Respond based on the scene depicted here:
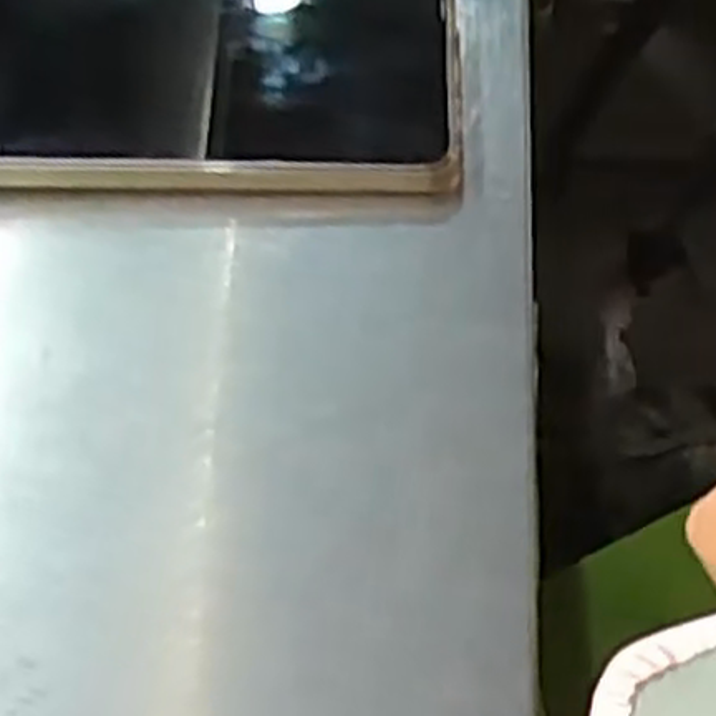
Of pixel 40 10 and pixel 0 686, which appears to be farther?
pixel 40 10

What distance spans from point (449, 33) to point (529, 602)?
17.5cm

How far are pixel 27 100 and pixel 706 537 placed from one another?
218 millimetres

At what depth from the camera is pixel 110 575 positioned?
0.908 feet

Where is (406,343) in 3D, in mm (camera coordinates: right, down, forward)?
(13, -3, 312)

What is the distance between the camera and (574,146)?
1.29 meters

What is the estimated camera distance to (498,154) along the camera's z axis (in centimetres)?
33.4

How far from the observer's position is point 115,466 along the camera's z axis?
0.29 metres

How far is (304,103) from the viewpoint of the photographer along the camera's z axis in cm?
33.2

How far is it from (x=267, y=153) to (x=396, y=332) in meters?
0.06

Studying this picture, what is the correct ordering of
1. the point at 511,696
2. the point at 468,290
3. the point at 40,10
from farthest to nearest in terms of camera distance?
the point at 40,10 → the point at 468,290 → the point at 511,696

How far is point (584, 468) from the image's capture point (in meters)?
0.48

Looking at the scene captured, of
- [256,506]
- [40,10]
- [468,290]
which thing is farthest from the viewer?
[40,10]

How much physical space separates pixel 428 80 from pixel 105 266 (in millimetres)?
104

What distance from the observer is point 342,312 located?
317 mm

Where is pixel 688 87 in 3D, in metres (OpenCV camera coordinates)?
(0.359, -0.292, 1.274)

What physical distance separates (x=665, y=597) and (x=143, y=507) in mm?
222

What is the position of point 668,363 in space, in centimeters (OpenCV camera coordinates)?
(24.1, 0.4, 89.5)

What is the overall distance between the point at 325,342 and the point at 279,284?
0.02 meters

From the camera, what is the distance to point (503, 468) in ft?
0.94

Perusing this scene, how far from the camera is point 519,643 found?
0.864 feet

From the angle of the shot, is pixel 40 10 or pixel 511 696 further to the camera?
pixel 40 10
